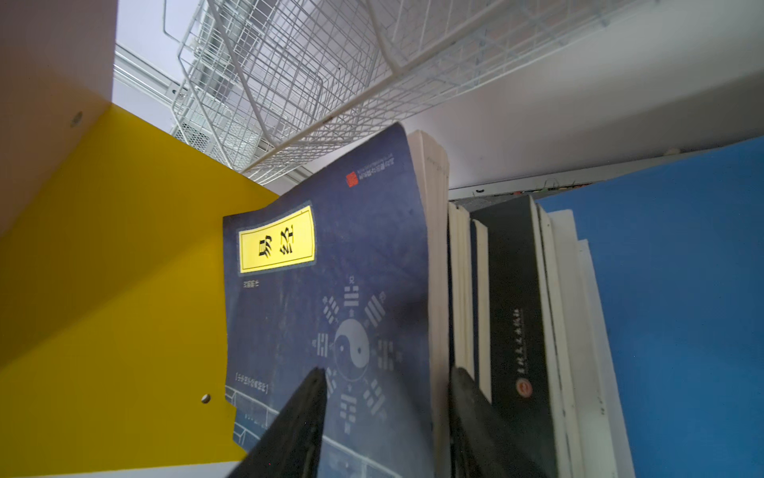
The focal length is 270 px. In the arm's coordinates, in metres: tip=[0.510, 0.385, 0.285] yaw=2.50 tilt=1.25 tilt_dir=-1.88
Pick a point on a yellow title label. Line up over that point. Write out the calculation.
Yellow title label: at (275, 240)
Spot straight below the gripper: (389, 384)
Error right in the picture ≈ -0.066 m
Error up in the picture ≈ 0.078 m
Picture right, in the arm's axes = (cos(yaw), sin(yaw)) = (cos(2.50), sin(2.50)) = (-0.801, 0.598)
Picture up, in the arm's axes = (-sin(yaw), cos(yaw)) = (-0.598, -0.801)
Move = error right · picture right + error up · picture up = -0.066 · (-0.801, 0.598) + 0.078 · (-0.598, -0.801) = (0.006, -0.102) m
Target = tip + move = (0.510, 0.385) + (0.006, -0.102) = (0.516, 0.283) m
Length of the move = √(0.006² + (-0.102)²) = 0.102 m
Lined up to begin with (within 0.02 m)? 0.102 ≥ 0.02, so no
